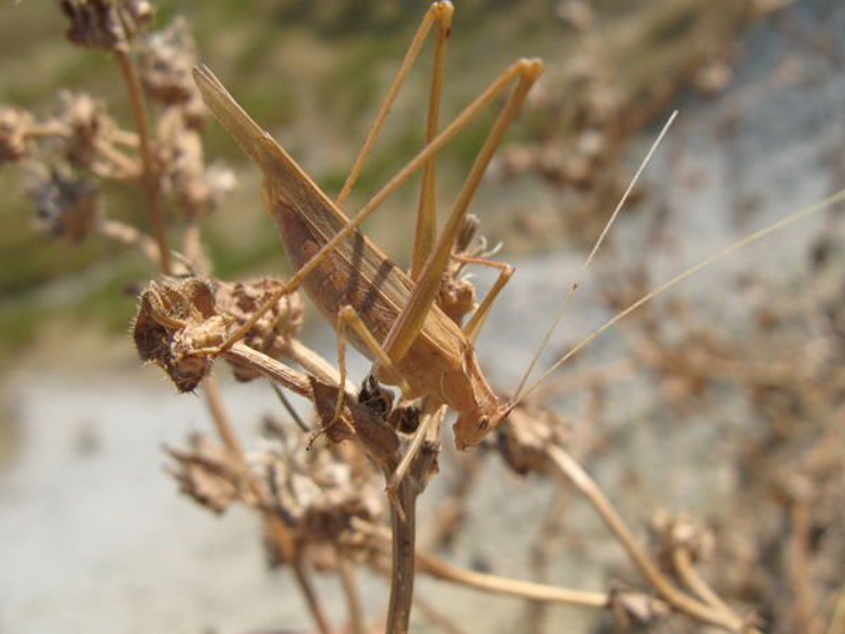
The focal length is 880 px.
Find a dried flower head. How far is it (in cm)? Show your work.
Pixel: (323, 496)
Opposite edges: (275, 444), (364, 543)
Size in pixels = √((364 - 275)² + (543 - 444)²) = 133 px
Physical size ≈ 1.4 cm
Distance from the camera = focal length × physical size / size in pixels = 880 × 1.4 / 133 = 9.3 cm
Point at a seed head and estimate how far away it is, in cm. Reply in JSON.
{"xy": [179, 330], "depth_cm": 7.1}
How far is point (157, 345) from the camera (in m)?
0.072
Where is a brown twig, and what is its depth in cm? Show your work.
Pixel: (147, 158)
Opposite edges: (121, 51), (169, 274)
Size in pixels = √((169 - 121)² + (274 - 51)²) = 228 px
Physical size ≈ 2.5 cm
Distance from the camera = focal length × physical size / size in pixels = 880 × 2.5 / 228 = 9.6 cm
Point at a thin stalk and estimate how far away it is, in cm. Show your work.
Pixel: (499, 581)
Opposite edges: (355, 524), (662, 612)
Size in pixels = √((662 - 355)² + (612 - 524)²) = 319 px
Physical size ≈ 3.4 cm
Distance from the camera = focal length × physical size / size in pixels = 880 × 3.4 / 319 = 9.4 cm
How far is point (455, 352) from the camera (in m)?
0.095
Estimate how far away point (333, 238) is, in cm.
9.5
